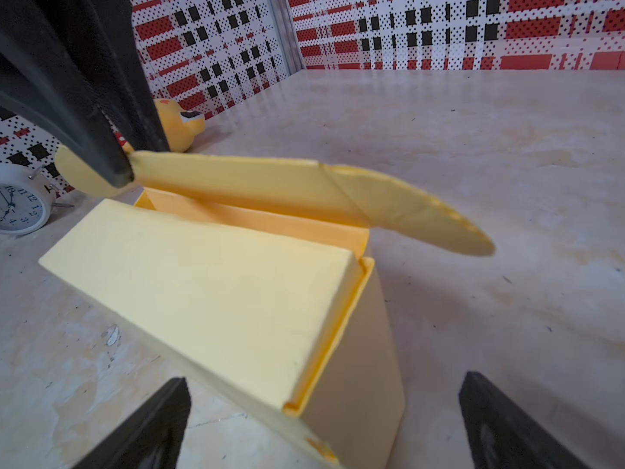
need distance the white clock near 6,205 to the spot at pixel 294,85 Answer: 20.3 inches
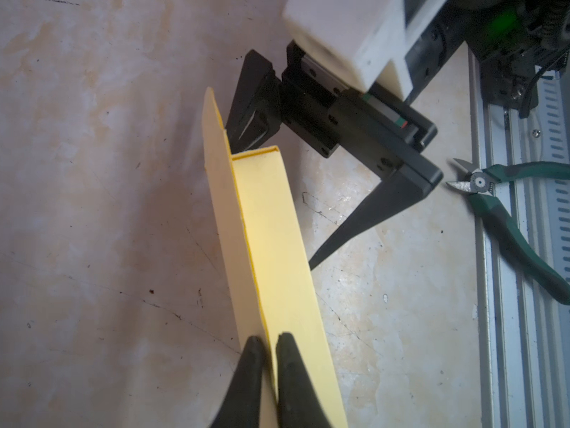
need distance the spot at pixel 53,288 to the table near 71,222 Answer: 2.1 inches
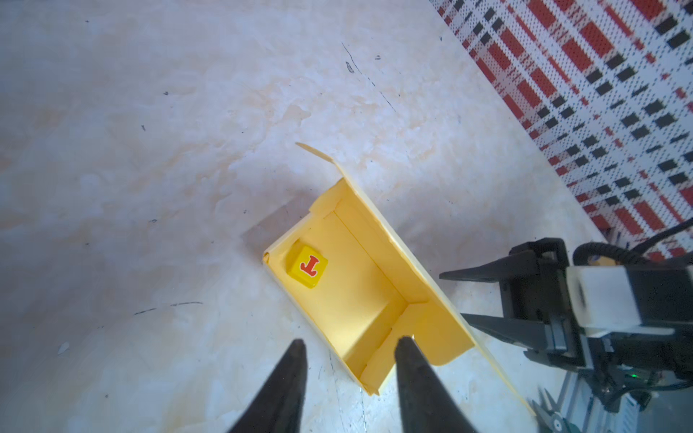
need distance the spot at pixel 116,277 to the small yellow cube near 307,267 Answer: 6.1 inches
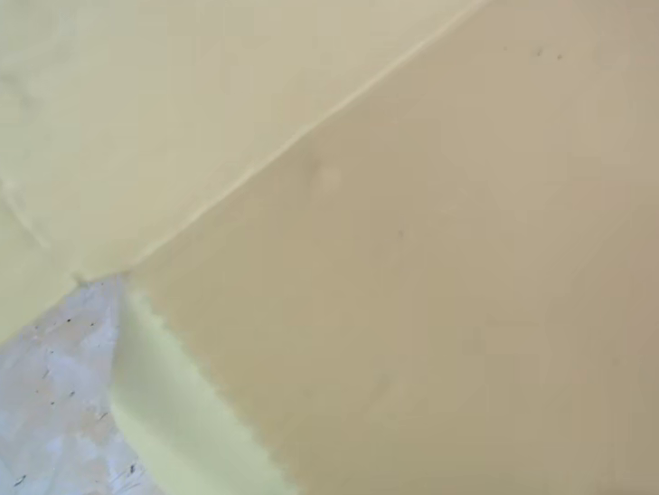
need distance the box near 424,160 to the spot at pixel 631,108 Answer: 2.1 inches
